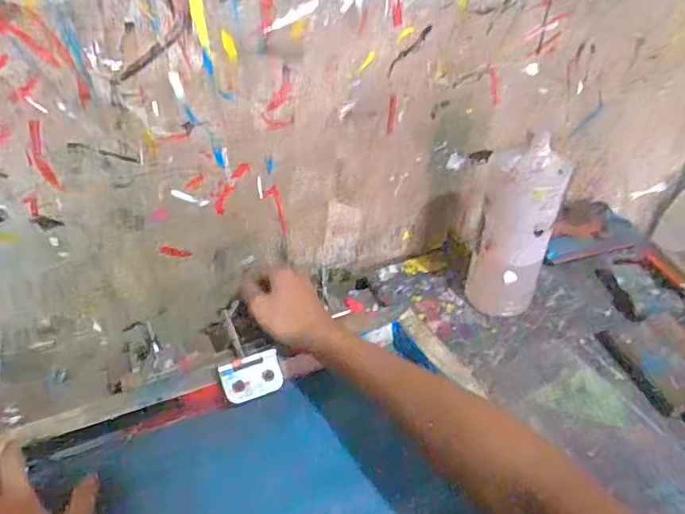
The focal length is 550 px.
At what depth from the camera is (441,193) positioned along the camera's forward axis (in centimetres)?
73.2

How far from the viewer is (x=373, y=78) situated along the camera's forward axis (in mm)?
605

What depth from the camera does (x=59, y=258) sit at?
0.587 metres

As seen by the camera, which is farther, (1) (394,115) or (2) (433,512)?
(1) (394,115)

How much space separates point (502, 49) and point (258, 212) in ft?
1.128

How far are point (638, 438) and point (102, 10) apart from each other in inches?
24.96

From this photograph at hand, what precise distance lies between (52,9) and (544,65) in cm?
53.9

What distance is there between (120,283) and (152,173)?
5.70 inches

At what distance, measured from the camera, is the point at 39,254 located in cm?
57.5

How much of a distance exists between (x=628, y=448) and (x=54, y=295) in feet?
2.045

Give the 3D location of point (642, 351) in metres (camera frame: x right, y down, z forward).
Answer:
(0.341, 0.107, 0.625)

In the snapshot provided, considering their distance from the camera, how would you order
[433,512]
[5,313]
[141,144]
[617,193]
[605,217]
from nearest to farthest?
[433,512]
[141,144]
[5,313]
[605,217]
[617,193]

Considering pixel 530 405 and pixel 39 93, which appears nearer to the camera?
pixel 39 93

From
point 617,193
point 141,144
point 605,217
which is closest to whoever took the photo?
point 141,144

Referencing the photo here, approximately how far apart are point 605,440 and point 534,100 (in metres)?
0.414

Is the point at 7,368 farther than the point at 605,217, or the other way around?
the point at 605,217

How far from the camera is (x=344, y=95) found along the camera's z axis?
605 millimetres

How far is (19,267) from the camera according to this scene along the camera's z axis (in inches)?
22.70

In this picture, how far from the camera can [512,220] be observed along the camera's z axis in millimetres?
601

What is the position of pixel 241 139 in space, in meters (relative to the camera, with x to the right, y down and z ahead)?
(-0.107, -0.125, 0.586)

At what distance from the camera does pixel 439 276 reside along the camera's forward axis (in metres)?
0.742

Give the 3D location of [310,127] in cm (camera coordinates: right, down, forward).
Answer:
(-3.6, -14.3, 60.9)

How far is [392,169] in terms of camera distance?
0.688 meters
